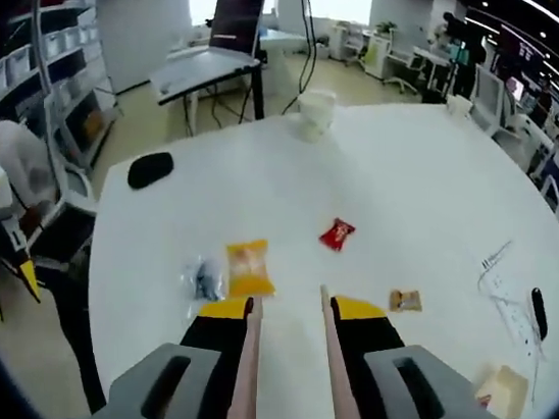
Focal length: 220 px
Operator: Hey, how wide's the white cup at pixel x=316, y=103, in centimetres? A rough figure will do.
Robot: 6
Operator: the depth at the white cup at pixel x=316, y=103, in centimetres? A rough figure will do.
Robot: 36
